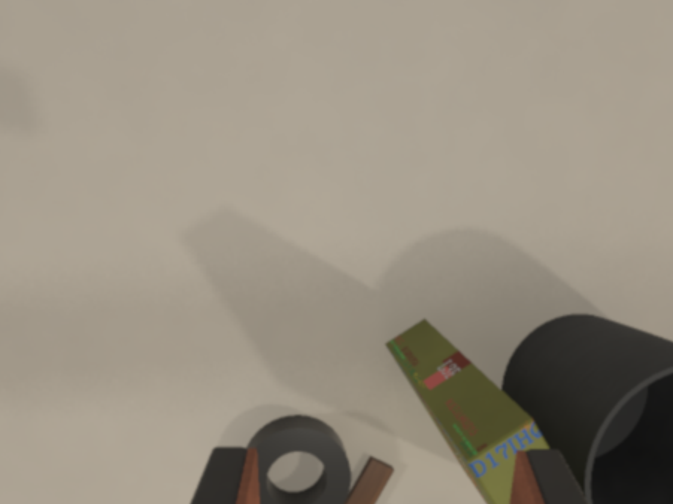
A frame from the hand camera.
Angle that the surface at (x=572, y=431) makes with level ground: 89 deg
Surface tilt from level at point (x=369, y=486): 0 deg
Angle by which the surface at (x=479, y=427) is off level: 90 deg
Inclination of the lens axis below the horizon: 80 deg
